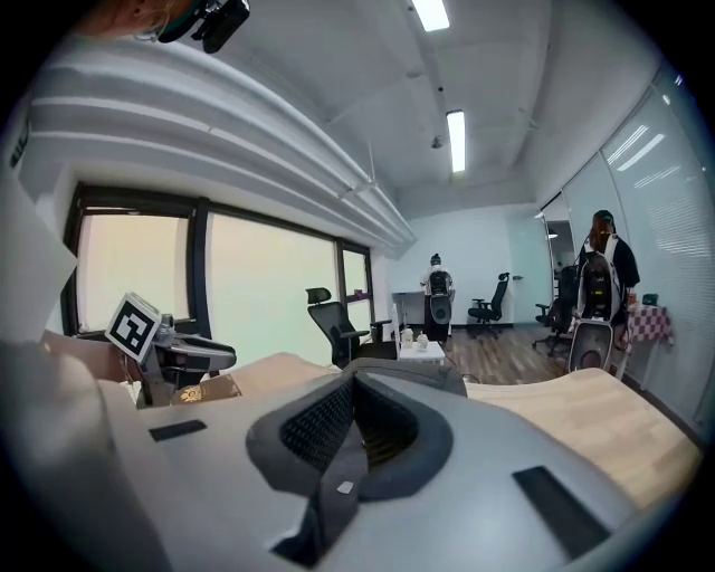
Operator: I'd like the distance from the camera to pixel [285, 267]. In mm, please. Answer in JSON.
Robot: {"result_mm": 1570}
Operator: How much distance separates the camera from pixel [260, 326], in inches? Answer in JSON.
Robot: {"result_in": 51.4}
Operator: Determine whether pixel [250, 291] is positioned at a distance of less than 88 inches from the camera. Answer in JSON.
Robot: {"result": true}
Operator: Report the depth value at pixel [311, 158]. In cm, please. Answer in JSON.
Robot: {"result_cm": 99.0}
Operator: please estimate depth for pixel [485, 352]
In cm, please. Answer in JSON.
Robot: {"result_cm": 193.6}
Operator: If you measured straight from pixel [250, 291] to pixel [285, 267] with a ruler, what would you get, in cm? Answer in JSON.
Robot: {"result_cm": 42.5}
